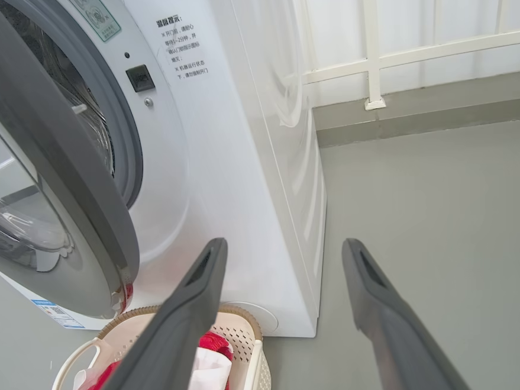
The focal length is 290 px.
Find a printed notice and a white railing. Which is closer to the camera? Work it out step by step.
Printed notice: at (179, 36), depth ≈ 24.5 cm
White railing: at (371, 68), depth ≈ 102.5 cm
Comparison: 24.5 < 102.5
Closer: printed notice
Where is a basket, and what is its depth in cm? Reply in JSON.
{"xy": [237, 326], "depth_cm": 45.7}
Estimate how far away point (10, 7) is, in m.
0.27
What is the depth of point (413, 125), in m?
1.01
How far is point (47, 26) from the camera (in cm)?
27.3
